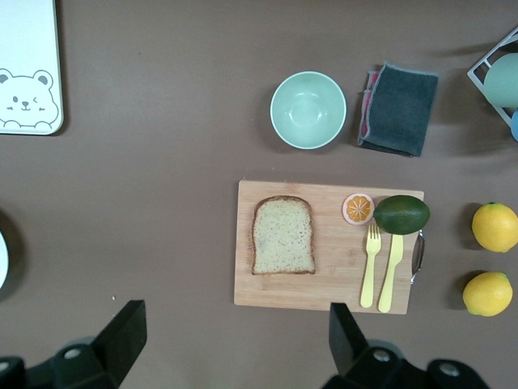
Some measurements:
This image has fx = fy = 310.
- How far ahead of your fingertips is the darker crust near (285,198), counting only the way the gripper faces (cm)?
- Estimated 39.9 cm.
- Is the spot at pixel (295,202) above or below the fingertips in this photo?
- The spot at pixel (295,202) appears above the fingertips in the photo.
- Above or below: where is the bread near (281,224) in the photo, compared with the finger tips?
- In the photo, the bread near (281,224) is above the finger tips.
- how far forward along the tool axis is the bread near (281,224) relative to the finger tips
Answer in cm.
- Roughly 40.2 cm ahead of the tips.
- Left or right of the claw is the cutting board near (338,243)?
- Easy: right.
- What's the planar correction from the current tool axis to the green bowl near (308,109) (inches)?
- To line the gripper up with the green bowl near (308,109) in its own frame, it should move 3.8 in to the right and 6.4 in up.
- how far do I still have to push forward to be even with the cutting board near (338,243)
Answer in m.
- About 0.400 m along the axis.
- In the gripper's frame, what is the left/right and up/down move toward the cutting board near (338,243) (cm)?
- The gripper should go 15.6 cm to the right and 7.4 cm down.
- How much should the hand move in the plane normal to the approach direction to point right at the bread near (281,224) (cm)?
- To center the bread near (281,224) on the tool axis, the gripper moves 5.1 cm to the right and 3.9 cm down.
